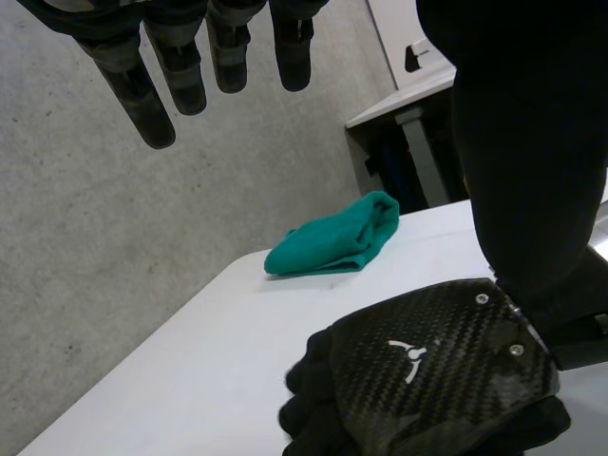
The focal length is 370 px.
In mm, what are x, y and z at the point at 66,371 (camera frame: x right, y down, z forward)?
(-388, 229, 600)

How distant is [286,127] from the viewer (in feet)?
4.301

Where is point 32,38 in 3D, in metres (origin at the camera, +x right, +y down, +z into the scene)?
(-0.488, -0.346, 0.663)

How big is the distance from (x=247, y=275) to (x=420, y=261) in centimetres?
39.8

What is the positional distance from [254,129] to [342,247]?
2.245 ft

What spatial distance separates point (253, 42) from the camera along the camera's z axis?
124.3cm

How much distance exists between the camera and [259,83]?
1226 mm

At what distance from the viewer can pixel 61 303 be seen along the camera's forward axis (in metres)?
0.613

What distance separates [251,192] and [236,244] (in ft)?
0.585

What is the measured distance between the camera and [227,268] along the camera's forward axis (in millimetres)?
924

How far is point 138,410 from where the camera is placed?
48.7cm

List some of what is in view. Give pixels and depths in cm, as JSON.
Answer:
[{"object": "green cloth", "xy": [332, 241], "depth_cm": 60.9}]

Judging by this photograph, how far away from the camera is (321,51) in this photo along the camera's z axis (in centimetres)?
168.9

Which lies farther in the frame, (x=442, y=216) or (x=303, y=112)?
(x=303, y=112)

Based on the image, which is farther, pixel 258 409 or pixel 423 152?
pixel 423 152

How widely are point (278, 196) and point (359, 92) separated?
107.6 cm

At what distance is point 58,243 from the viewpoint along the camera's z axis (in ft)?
2.063

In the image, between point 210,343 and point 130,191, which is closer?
point 210,343
